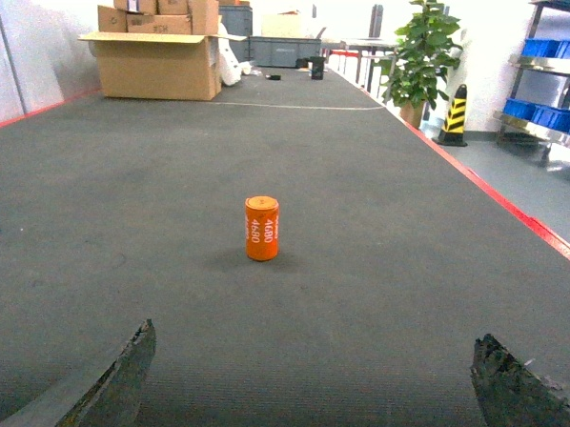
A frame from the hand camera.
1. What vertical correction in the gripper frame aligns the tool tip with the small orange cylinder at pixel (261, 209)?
down: 14.9cm
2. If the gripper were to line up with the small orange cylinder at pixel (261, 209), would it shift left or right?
left
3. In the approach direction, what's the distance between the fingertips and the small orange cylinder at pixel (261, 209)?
~37.5cm
